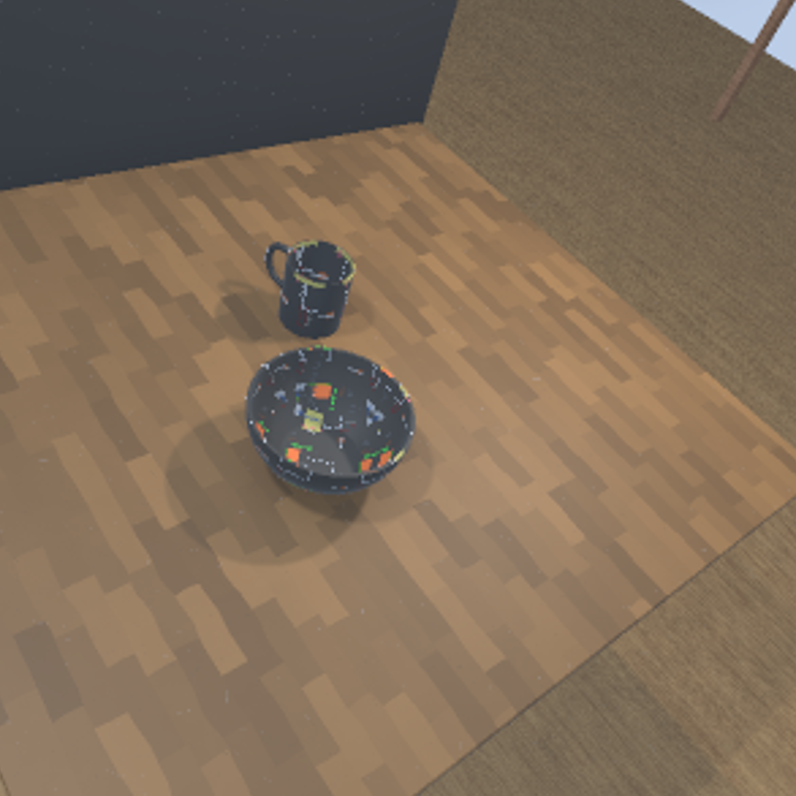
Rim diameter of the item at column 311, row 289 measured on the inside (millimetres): 81
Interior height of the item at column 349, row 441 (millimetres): 78
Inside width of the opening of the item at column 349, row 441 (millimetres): 172
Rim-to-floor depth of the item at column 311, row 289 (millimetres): 83
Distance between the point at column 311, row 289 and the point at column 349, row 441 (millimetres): 192
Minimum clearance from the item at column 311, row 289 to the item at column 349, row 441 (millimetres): 97
